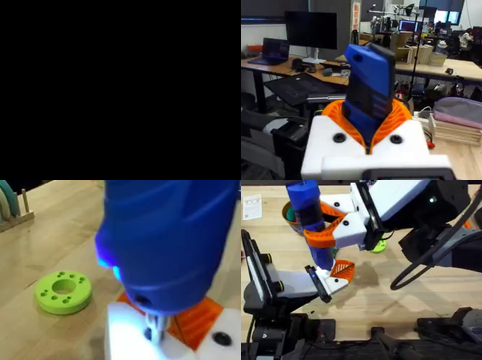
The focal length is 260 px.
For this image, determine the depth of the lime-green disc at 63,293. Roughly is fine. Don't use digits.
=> forty-two centimetres
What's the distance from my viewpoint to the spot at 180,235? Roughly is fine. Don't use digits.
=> ten centimetres
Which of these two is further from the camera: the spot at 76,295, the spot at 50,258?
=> the spot at 50,258
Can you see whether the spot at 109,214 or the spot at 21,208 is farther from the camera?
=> the spot at 21,208
